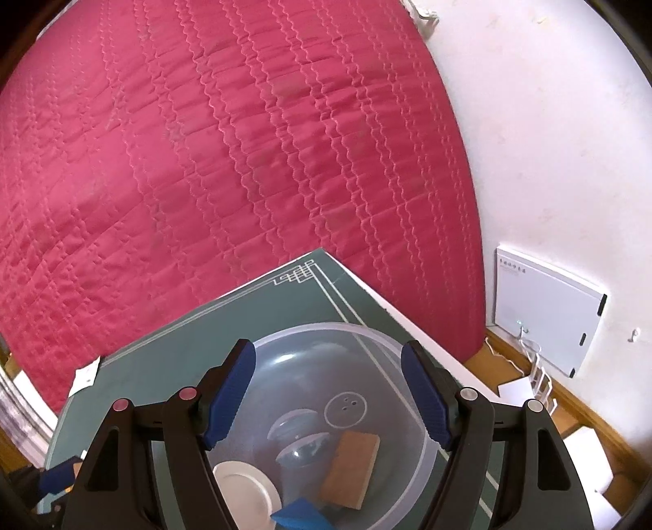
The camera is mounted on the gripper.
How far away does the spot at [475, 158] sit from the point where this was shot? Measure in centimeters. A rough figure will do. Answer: Around 57 cm.
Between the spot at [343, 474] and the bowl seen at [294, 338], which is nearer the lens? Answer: The spot at [343, 474].
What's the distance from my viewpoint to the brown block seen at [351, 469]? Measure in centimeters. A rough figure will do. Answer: Around 13 cm.
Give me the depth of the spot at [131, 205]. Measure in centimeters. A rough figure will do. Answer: Around 38 cm.
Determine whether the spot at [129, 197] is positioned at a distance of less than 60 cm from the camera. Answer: Yes.
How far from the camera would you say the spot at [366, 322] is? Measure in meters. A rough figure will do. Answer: Around 0.29 m.
